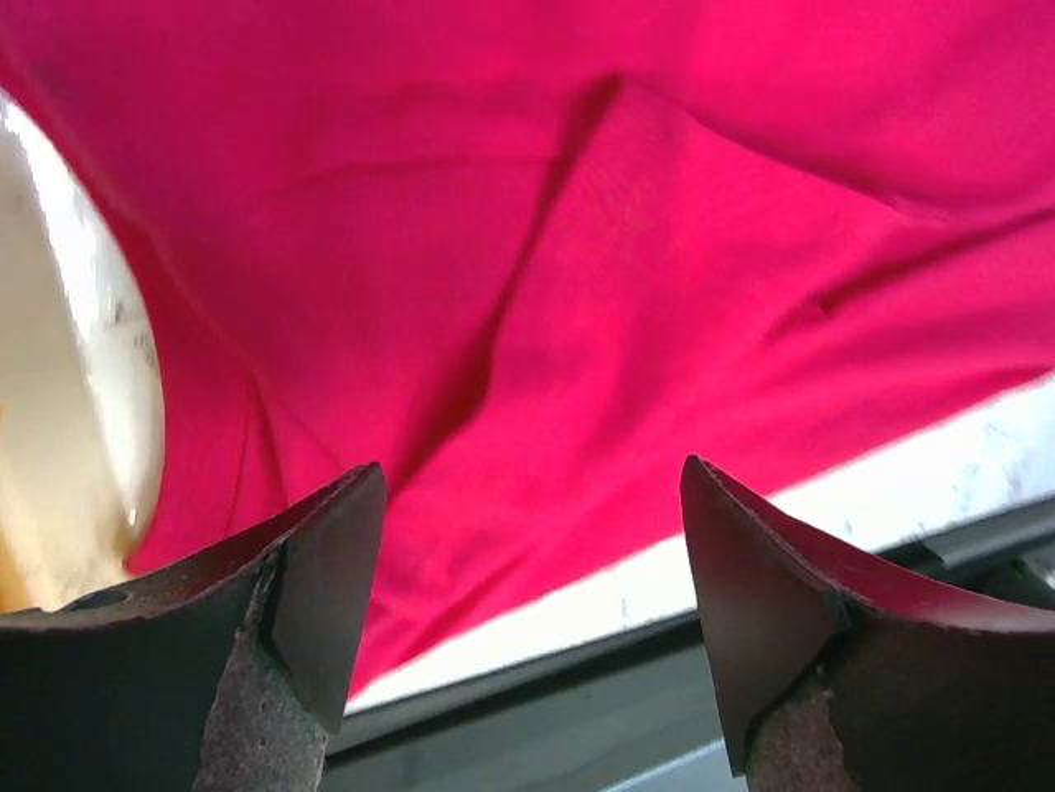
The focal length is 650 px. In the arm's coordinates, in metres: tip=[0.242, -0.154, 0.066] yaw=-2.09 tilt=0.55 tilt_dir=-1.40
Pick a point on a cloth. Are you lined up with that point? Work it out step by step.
Cloth: at (525, 254)
Where the gripper would land: (460, 386)
Error right in the picture ~ 0.021 m
Error up in the picture ~ 0.036 m
Picture right, in the arm's axes = (cos(yaw), sin(yaw)) = (cos(-2.09), sin(-2.09)) = (-0.496, -0.868)
Picture up, in the arm's axes = (-sin(yaw), cos(yaw)) = (0.868, -0.496)
Move = error right * picture right + error up * picture up = 0.021 * (-0.496, -0.868) + 0.036 * (0.868, -0.496) = (0.021, -0.036) m
New position = tip + move = (0.242, -0.154) + (0.021, -0.036) = (0.263, -0.190) m
Length of the move = sqrt(0.021**2 + (-0.036)**2) = 0.042 m
Lined up (within 0.02 m)? 0.042 >= 0.02, so no
